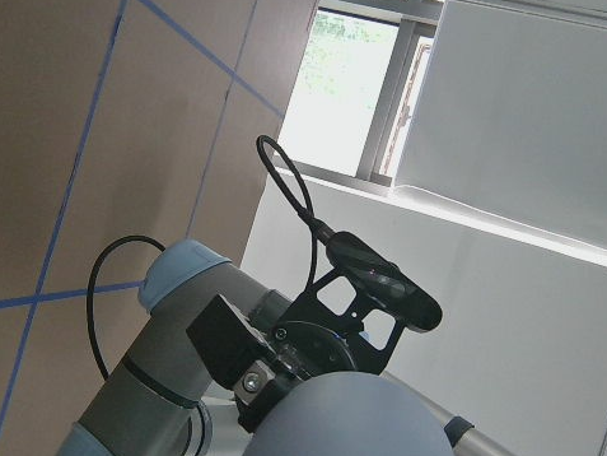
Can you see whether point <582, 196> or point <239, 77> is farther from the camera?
point <582, 196>

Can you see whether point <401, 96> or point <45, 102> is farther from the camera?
point <401, 96>

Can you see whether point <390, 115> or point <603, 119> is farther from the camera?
point <390, 115>

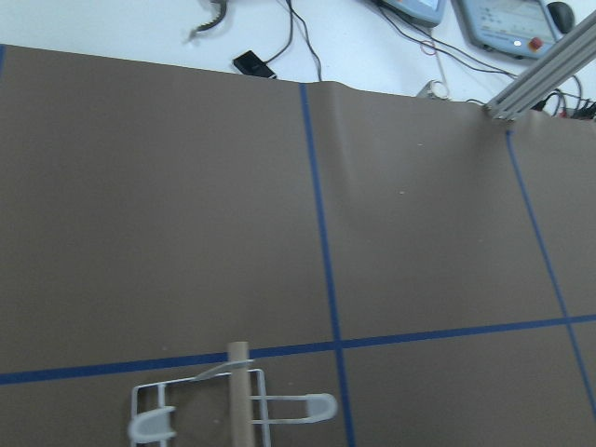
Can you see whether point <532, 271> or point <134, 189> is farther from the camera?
point <532, 271>

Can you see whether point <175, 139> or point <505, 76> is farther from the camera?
point <505, 76>

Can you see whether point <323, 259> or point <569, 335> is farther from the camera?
point <569, 335>

